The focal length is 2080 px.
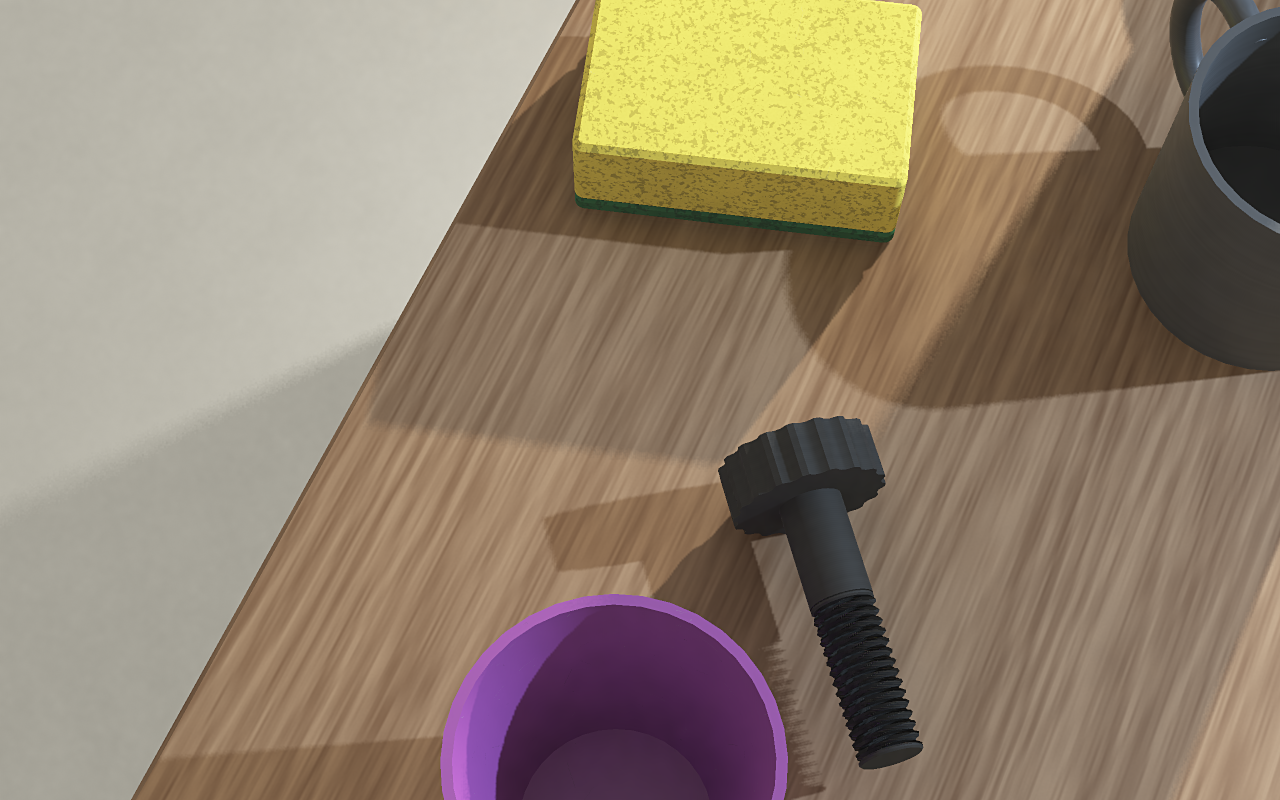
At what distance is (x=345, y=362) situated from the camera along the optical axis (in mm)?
1630

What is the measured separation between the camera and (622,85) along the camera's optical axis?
666 millimetres

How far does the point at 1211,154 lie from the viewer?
2.290 feet

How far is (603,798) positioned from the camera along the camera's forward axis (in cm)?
60.8

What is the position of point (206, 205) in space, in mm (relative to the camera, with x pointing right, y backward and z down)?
(-352, -1687, -158)

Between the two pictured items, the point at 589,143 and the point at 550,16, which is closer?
the point at 589,143

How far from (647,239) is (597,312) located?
0.032 m

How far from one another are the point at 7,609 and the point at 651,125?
1.034 meters

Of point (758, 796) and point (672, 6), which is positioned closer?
point (758, 796)

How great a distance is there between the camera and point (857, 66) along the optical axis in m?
0.670

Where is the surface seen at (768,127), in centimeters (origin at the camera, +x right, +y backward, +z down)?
(4.1, -66.0, -8.7)

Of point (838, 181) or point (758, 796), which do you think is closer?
point (758, 796)

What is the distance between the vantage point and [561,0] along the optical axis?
177.0 cm

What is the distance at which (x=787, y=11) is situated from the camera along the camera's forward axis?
0.678 m

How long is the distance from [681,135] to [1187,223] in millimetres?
159

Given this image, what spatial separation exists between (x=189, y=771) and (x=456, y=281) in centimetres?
17.9

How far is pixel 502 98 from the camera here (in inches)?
68.09
